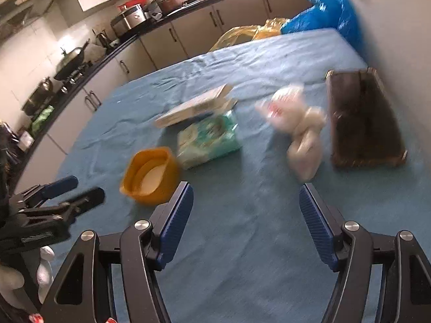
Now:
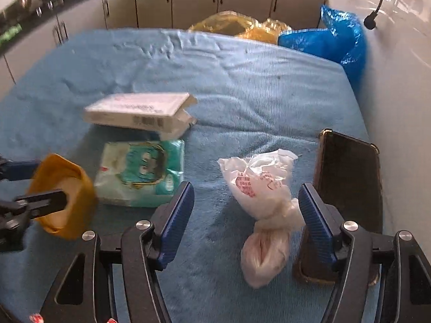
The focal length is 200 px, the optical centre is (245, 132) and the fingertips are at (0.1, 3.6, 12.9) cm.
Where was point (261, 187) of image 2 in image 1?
[286, 105]
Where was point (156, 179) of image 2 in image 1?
[220, 135]
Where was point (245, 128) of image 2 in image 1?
[271, 92]
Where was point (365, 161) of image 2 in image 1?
[368, 84]
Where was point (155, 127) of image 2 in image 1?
[209, 108]
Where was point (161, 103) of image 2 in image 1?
[209, 95]
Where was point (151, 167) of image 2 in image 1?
[215, 130]
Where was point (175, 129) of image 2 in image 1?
[224, 104]
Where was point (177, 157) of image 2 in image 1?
[231, 119]
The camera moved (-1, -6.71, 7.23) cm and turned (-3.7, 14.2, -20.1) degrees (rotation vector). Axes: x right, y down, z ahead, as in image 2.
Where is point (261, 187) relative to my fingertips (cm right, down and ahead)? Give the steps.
Match in image 1: (286, 105)
Lens distortion: small
With the camera's turn undone = (286, 105) rotated by (3.7, -14.2, 20.1) degrees = (246, 100)
Shift in y = 100 - 187 = -87 px
Pixels from centre = 100 - 132 = -32 px
Depth = (focal length * move down - pixels from centre * move ahead) / shift = (200 * (-6.71) - (-32) * 7.23) / (-87) = (-1342 - (-231.36)) / (-87) = -1110.64 / (-87) = 12.8 cm
Right of the camera = (x - centre x) * depth / focal length = (261 - 245) * 12.8 / 200 = 1.0 cm
Down from the camera = (y - centre y) * depth / focal length = (187 - 132) * 12.8 / 200 = 3.5 cm
From the fingertips = (right, down, depth) - fingertips = (1.0, 3.5, 12.8) - (0.1, 3.6, 12.9) = (0.9, -0.1, -0.1) cm
Between the fingers? yes
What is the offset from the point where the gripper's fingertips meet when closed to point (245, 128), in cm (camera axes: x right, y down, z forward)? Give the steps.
Match in image 1: (271, 92)
Lens distortion: small
With the camera's turn undone = (271, 92) rotated by (3.7, -14.2, 20.1) degrees = (237, 82)
Shift in y = 82 - 128 = -46 px
Pixels from centre = 82 - 132 = -50 px
Depth = (focal length * move down - pixels from centre * move ahead) / shift = (200 * (-6.71) - (-50) * 7.23) / (-46) = (-1342 - (-361.5)) / (-46) = -980.5 / (-46) = 21.3 cm
Right of the camera = (x - centre x) * depth / focal length = (245 - 245) * 21.3 / 200 = 0.0 cm
Down from the camera = (y - centre y) * depth / focal length = (128 - 132) * 21.3 / 200 = -0.4 cm
From the fingertips = (right, down, depth) - fingertips = (0.0, -0.4, 21.3) - (0.1, 3.6, 12.9) = (-0.1, -4.0, 8.4) cm
Between the fingers? no
